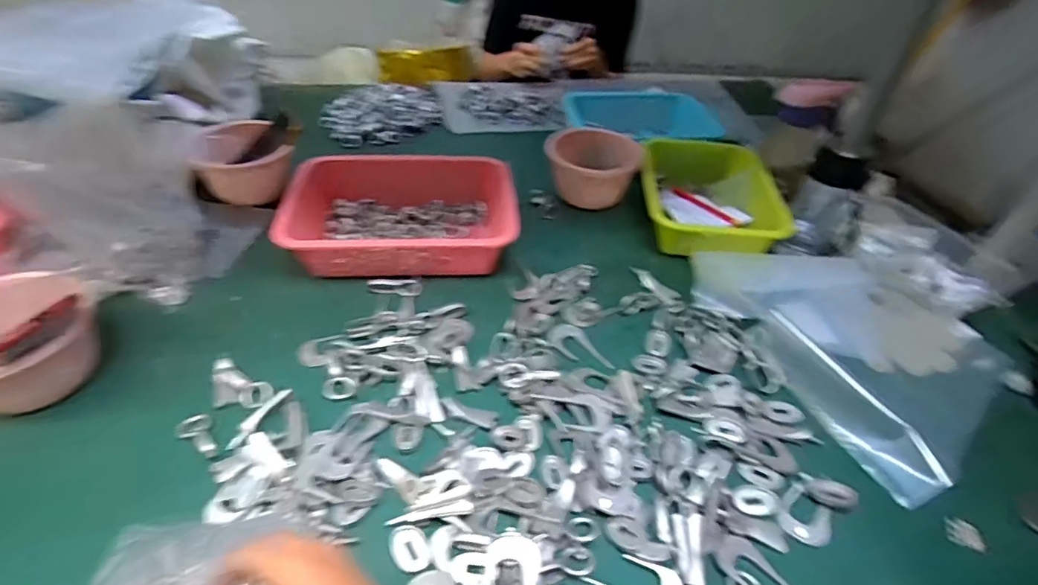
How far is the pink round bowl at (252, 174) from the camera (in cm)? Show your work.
Edge pixels: (192, 163), (291, 163)
True size ≈ 15.4 cm
Size in pixels = 291 - 192 = 99 px
Focal length ≈ 530 px
Depth = focal length · true size / size in pixels = 530 · 15.4 / 99 = 82.4 cm
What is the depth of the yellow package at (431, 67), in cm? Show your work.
Edge pixels: (379, 68), (472, 63)
True size ≈ 30.0 cm
Size in pixels = √((472 - 379)² + (68 - 63)²) = 93 px
Depth = focal length · true size / size in pixels = 530 · 30.0 / 93 = 171.0 cm
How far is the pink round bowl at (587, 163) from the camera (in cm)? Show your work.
Edge pixels: (544, 152), (643, 152)
True size ≈ 16.2 cm
Size in pixels = 643 - 544 = 99 px
Depth = focal length · true size / size in pixels = 530 · 16.2 / 99 = 86.7 cm
